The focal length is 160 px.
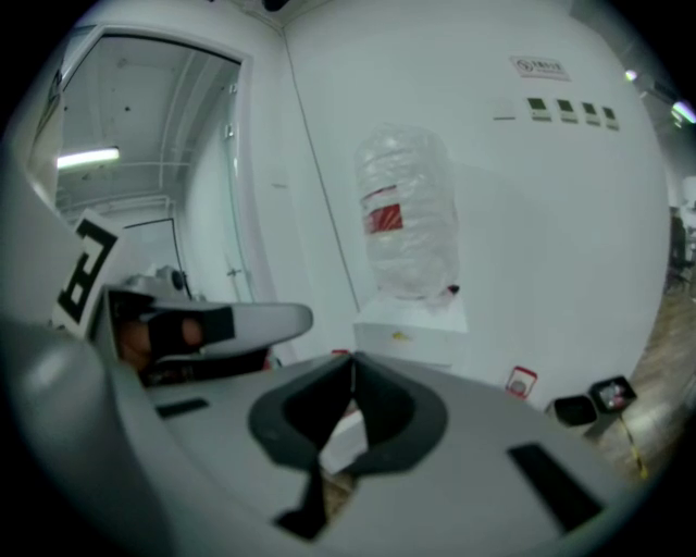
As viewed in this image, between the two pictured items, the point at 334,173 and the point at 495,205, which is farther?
the point at 334,173

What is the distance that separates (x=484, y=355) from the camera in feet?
1.619

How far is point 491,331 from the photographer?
47.0cm

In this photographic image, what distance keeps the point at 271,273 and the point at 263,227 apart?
20.9 centimetres

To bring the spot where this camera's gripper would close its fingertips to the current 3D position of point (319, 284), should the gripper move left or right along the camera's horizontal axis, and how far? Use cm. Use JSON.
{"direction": "left", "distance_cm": 15.5}

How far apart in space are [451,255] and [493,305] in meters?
0.316

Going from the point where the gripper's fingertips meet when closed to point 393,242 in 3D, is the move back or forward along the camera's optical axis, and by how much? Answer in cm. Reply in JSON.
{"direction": "forward", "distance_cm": 25.2}

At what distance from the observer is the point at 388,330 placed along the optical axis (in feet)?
1.255

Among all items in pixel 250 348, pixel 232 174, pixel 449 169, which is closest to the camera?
pixel 250 348

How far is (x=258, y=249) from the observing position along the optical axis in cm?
64.9

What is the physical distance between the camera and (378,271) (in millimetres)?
436

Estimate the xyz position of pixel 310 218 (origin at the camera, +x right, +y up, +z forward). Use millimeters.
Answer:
(-193, 267, 742)

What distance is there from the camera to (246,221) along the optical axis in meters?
0.602

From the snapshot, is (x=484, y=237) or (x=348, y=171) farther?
(x=348, y=171)

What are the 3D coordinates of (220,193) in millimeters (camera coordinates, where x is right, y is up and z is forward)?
(-1262, 782, 1230)

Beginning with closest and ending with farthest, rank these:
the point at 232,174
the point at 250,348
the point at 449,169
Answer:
1. the point at 250,348
2. the point at 449,169
3. the point at 232,174

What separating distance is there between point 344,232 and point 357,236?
0.064 m

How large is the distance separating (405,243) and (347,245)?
14.42 inches

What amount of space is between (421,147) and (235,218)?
2.405 ft

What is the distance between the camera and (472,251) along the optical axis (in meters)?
0.457

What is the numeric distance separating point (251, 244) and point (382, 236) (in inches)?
21.87

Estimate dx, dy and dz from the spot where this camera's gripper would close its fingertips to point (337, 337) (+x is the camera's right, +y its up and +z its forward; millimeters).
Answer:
(-66, -293, 744)

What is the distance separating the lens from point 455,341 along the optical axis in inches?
11.96

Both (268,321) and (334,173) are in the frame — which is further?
(334,173)

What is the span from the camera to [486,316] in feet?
1.546

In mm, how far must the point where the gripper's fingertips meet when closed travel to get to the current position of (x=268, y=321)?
52

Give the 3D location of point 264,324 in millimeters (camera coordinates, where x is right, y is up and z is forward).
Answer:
(-52, -31, 89)
